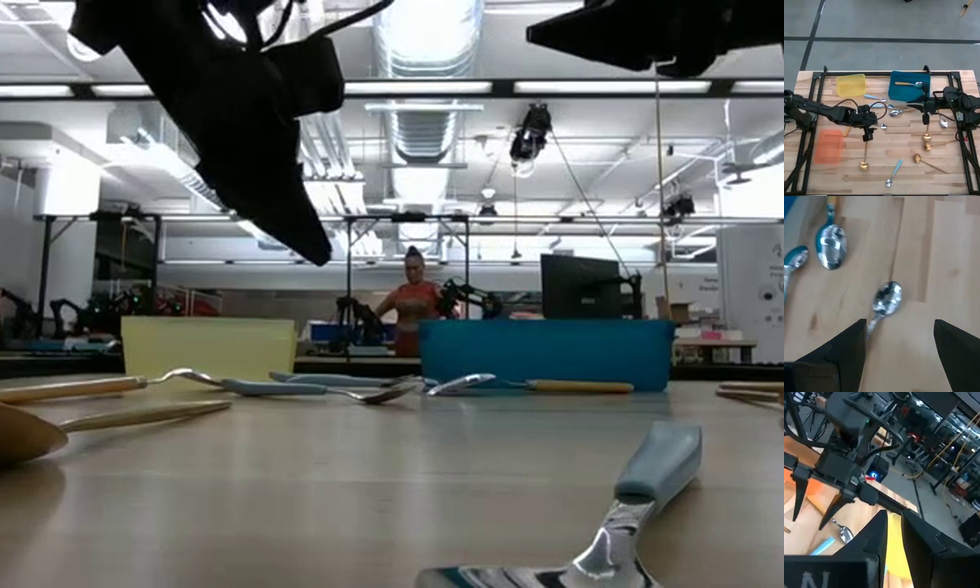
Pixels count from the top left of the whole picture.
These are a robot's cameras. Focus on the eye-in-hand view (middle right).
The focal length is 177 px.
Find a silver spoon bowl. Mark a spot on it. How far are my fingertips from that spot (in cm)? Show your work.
Where the fingertips would meet: at (901, 326), depth: about 11.0 cm
Silver spoon bowl: at (888, 298), depth: about 20.3 cm
Ahead = object depth - fingertip depth = 20.3 - 11.0 = 9.3 cm
Right of the fingertips: about -0.7 cm
Down from the fingertips: about -1.6 cm
Distance = sqrt(ahead^2 + right^2 + down^2) = sqrt(9.3^2 + (-0.7)^2 + (-1.6)^2) = 9.5 cm
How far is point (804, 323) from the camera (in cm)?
20.8
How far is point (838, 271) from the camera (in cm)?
22.6
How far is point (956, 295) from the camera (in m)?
0.209
